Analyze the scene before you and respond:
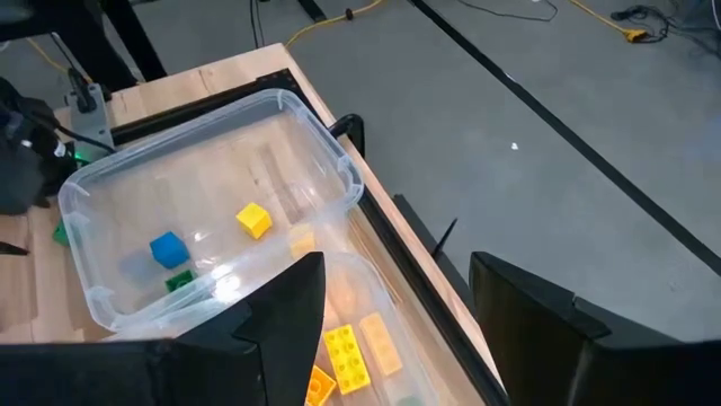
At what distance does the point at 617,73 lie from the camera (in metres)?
2.028

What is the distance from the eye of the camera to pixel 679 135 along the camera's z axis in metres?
1.781

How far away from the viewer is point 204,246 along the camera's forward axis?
0.480 metres

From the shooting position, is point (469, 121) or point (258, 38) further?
point (258, 38)

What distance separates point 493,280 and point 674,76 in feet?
8.753

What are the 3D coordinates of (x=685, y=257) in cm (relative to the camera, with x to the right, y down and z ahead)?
(124.6, 21.3, 142.1)

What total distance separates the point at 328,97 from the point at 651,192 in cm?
155.3

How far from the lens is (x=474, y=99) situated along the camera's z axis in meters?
1.881

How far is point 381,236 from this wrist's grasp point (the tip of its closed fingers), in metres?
0.374

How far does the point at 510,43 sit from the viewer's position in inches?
84.85

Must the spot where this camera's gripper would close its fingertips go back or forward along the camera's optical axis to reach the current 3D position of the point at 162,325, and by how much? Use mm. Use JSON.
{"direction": "forward", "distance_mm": 177}

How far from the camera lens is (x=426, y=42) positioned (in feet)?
7.032

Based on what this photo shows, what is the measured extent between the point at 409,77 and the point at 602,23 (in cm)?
138.2

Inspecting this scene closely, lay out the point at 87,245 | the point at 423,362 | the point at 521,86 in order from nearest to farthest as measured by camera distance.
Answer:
1. the point at 87,245
2. the point at 423,362
3. the point at 521,86

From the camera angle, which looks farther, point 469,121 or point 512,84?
point 512,84

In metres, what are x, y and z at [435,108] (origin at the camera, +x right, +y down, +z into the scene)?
(0.339, -0.475, 1.838)

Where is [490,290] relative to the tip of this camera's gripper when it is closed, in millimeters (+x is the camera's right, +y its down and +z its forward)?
(20, 3, -18)

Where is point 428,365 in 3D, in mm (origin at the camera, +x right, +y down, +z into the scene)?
(67, 179, 403)

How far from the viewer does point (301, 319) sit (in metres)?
0.079

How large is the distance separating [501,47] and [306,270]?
2381 millimetres

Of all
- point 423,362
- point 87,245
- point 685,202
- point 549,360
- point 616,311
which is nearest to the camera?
point 549,360

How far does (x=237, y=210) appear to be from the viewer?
511 millimetres

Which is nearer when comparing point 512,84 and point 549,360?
point 549,360

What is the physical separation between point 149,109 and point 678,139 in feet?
7.269

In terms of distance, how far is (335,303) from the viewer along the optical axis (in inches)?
17.33

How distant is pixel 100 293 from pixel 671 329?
1.656m

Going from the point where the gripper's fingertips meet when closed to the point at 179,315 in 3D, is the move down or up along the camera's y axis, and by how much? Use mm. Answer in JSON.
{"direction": "down", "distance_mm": 71}
